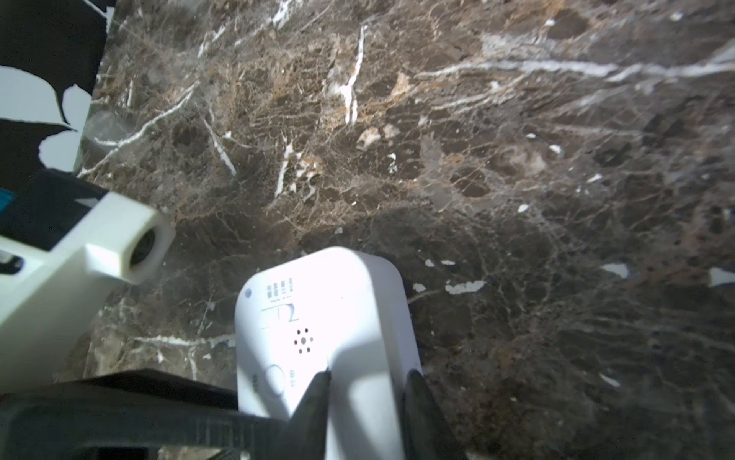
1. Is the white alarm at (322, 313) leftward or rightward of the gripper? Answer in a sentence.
Relative to the gripper, the white alarm at (322, 313) is on the left.
